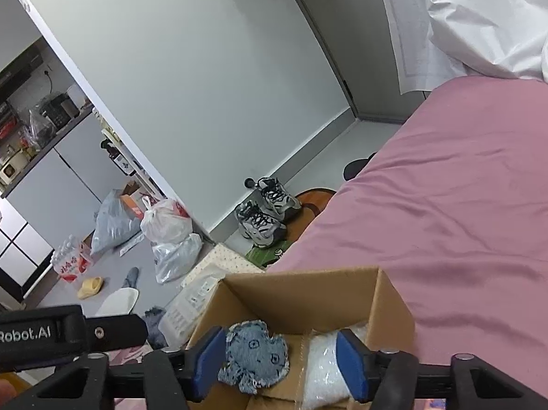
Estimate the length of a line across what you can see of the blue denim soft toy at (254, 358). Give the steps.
Real size ≈ 6.8 cm
Opposite edges: (250, 394), (260, 320)
Apparent size = √((260 − 250)² + (394 − 320)²) = 75 px
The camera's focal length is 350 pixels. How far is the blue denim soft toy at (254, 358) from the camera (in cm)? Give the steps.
Distance = focal length × real size ÷ apparent size = 350 × 6.8 ÷ 75 = 31.7 cm
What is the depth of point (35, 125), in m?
1.783
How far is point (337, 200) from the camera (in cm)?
44.8
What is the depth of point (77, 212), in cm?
207.8
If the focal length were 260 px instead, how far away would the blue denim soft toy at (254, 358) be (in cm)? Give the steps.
Distance = focal length × real size ÷ apparent size = 260 × 6.8 ÷ 75 = 23.6 cm
